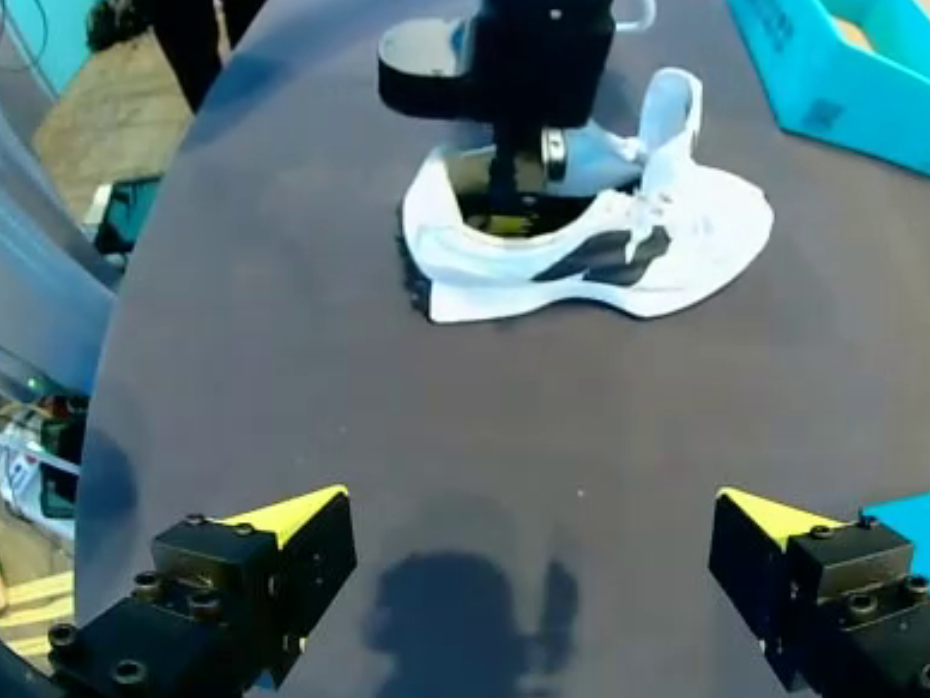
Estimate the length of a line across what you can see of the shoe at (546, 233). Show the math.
Physical span ≈ 25.6 cm
Endpoints: (410, 282), (722, 172)
Span in pixels = √((722 - 410)² + (282 - 172)²) = 331 px
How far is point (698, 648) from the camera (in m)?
0.285
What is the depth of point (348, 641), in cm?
26.4
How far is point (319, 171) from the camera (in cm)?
40.4
